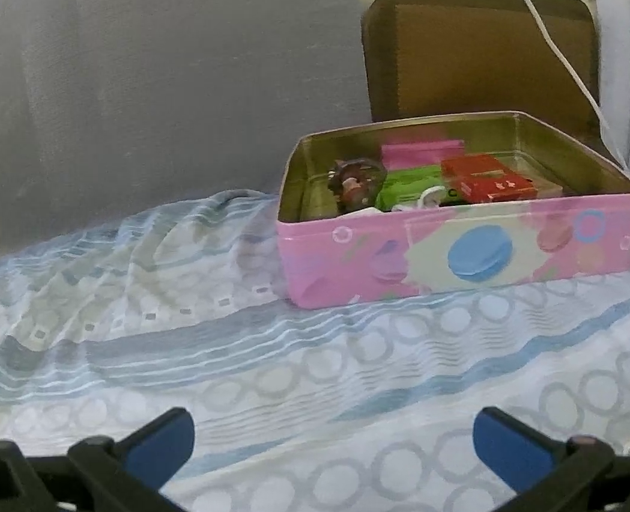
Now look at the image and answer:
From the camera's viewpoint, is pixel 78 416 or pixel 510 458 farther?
pixel 78 416

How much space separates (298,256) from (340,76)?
13.47 inches

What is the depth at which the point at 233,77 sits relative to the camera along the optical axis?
556 millimetres

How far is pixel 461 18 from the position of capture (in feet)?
1.71

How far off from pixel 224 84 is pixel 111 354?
0.38 metres

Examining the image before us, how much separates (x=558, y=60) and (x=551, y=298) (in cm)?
45.1

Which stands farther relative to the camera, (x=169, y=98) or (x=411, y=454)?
(x=169, y=98)

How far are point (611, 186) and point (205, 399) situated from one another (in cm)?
40.0

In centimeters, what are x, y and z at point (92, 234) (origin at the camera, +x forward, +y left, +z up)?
(56.4, 30.6, 3.6)

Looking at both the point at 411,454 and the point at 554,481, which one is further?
the point at 411,454

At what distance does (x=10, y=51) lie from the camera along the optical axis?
484 millimetres

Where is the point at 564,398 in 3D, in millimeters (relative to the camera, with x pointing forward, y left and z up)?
(228, -149, -82)

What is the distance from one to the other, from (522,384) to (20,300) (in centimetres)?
51.9

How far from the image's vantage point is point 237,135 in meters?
0.59

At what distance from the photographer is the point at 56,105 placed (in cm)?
53.7

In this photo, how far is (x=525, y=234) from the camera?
310 mm

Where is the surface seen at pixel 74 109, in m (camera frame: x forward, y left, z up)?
(0.544, 0.338, 0.214)

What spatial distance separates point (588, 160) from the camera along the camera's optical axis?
39.8 centimetres

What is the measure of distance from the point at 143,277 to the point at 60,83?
33.5 cm

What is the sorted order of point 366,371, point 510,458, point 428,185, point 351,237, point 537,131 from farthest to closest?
point 537,131 > point 428,185 > point 351,237 > point 366,371 > point 510,458

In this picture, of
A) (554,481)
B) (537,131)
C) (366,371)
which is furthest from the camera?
(537,131)

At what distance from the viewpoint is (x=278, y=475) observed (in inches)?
8.63

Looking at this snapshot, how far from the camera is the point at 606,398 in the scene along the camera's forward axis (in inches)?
8.68
